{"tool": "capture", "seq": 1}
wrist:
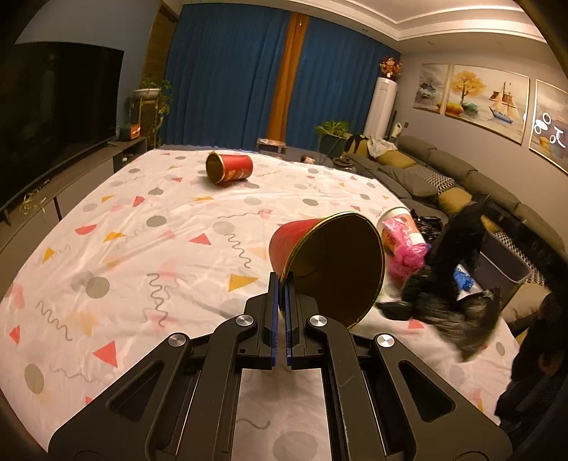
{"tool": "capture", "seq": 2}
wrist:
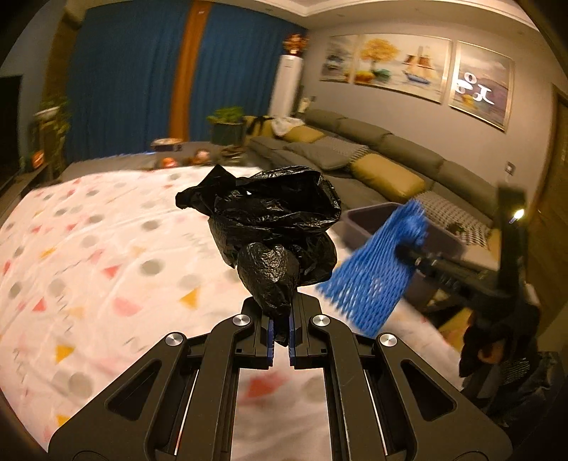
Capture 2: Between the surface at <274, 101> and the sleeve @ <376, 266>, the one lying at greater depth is the surface at <274, 101>.
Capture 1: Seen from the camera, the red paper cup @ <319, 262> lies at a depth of 0.17m.
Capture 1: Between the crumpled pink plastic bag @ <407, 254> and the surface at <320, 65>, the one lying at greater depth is the surface at <320, 65>.
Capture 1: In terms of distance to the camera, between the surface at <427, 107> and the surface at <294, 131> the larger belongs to the surface at <294, 131>.
